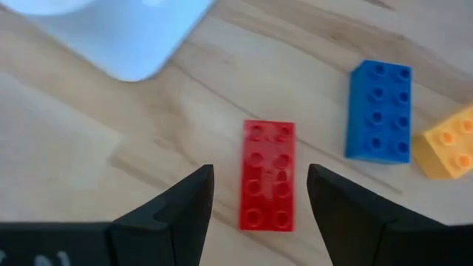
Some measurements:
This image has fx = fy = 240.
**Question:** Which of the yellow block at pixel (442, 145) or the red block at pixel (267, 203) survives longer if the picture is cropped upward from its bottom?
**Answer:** the yellow block

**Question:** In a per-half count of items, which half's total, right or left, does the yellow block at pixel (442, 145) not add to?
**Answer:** left

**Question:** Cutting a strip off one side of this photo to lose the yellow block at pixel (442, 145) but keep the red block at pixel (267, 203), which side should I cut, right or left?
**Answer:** right

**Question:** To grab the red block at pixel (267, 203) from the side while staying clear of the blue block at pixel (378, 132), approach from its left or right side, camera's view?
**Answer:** left

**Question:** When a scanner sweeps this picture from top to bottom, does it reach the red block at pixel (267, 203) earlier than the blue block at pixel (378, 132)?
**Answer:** no

